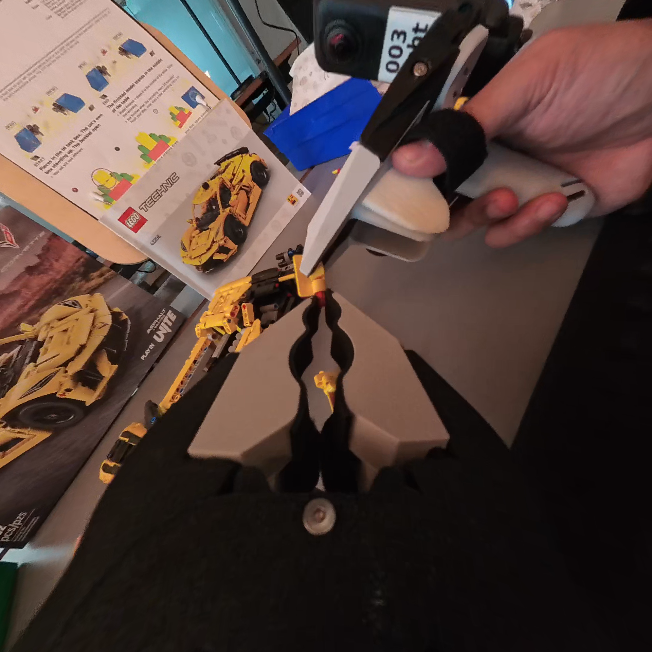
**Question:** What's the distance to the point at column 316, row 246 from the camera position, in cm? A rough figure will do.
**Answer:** 14 cm.

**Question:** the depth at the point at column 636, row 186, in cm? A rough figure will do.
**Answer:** 14 cm.

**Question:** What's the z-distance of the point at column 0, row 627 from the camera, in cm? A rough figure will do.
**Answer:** 30 cm.

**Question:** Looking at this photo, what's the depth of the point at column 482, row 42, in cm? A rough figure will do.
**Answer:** 13 cm.

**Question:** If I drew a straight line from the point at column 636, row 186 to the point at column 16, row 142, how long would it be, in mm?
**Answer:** 637 mm.

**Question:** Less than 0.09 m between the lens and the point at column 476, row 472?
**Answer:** Yes.

